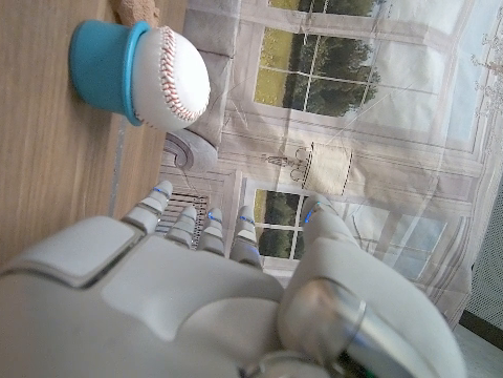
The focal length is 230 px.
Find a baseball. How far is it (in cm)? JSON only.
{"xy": [171, 79], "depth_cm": 16.6}
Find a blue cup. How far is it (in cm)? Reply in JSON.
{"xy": [103, 43], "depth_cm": 16.4}
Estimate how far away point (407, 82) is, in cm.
52.4
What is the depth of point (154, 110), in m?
0.176
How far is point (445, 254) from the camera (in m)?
0.625
